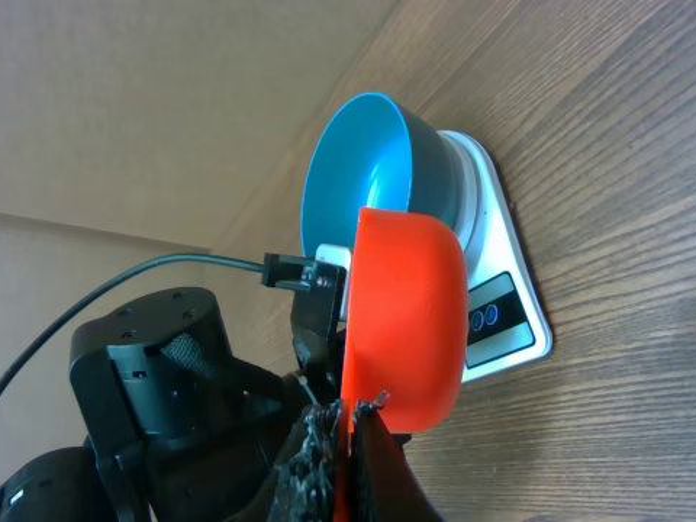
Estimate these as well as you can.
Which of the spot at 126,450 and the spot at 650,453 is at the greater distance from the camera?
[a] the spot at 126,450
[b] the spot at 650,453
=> b
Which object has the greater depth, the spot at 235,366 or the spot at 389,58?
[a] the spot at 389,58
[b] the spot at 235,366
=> a
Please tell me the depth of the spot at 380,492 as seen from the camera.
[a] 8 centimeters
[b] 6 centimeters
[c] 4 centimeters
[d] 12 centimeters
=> b
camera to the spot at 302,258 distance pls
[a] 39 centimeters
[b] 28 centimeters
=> b
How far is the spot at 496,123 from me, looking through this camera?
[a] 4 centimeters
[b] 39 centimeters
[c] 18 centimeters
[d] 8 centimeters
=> b
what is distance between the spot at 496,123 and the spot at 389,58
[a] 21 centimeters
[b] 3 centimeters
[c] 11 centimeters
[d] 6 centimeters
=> a
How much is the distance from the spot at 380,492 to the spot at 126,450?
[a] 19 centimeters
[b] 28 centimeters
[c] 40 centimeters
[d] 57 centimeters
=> a
